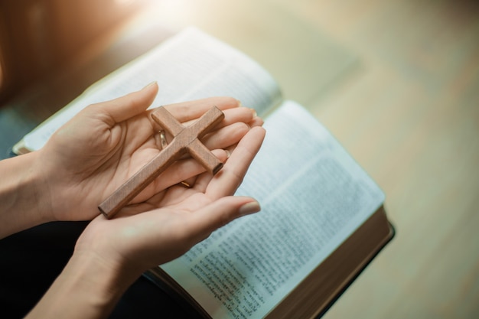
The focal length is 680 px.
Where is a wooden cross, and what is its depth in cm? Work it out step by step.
Pixel: (168, 155)
Edge pixels: (102, 212), (222, 112)
Span in the image = √((222 − 102)² + (212 − 112)²) = 156 px
Actual span ≈ 11.3 cm
Depth = focal length × actual span / span in the image = 680 × 11.3 / 156 = 49.3 cm
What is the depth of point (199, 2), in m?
0.743
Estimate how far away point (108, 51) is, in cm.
69.2
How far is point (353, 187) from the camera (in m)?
0.585
